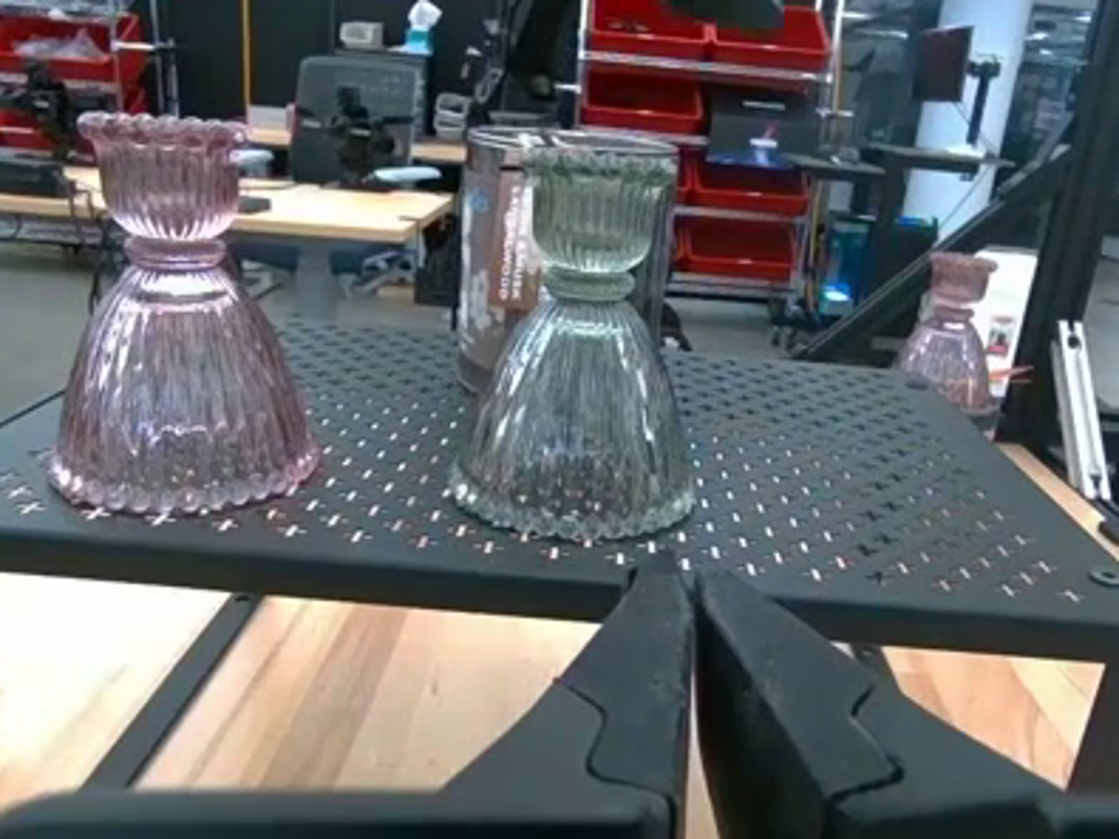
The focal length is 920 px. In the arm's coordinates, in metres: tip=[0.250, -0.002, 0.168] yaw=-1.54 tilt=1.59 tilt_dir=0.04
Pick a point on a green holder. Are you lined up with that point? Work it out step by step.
Green holder: at (579, 350)
Where the gripper would land if lowered straight down: below the image
Error right in the image ≈ -0.019 m
Error up in the image ≈ 0.131 m
Image right, in the arm's axes = (cos(yaw), sin(yaw)) = (cos(-1.54), sin(-1.54)) = (0.031, -1.000)
Image up, in the arm's axes = (-sin(yaw), cos(yaw)) = (1.000, 0.031)
Move = error right · image right + error up · image up = -0.019 · (0.031, -1.000) + 0.131 · (1.000, 0.031) = (0.130, 0.023) m
Goal = tip + move = (0.250, -0.002) + (0.130, 0.023) = (0.380, 0.021) m
Length of the move = √(0.130² + 0.023²) = 0.132 m
Lined up (within 0.02 m)? 0.132 ≥ 0.02, so no
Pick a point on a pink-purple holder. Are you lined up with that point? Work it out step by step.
Pink-purple holder: at (174, 321)
Where the gripper would land if lowered straight down: below the image
Error right in the image ≈ -0.117 m
Error up in the image ≈ 0.123 m
Image right, in the arm's axes = (cos(yaw), sin(yaw)) = (cos(-1.54), sin(-1.54)) = (0.031, -1.000)
Image up, in the arm's axes = (-sin(yaw), cos(yaw)) = (1.000, 0.031)
Move = error right · image right + error up · image up = -0.117 · (0.031, -1.000) + 0.123 · (1.000, 0.031) = (0.119, 0.121) m
Goal = tip + move = (0.250, -0.002) + (0.119, 0.121) = (0.369, 0.119) m
Length of the move = √(0.119² + 0.121²) = 0.170 m
Lined up (within 0.02 m)? 0.170 ≥ 0.02, so no
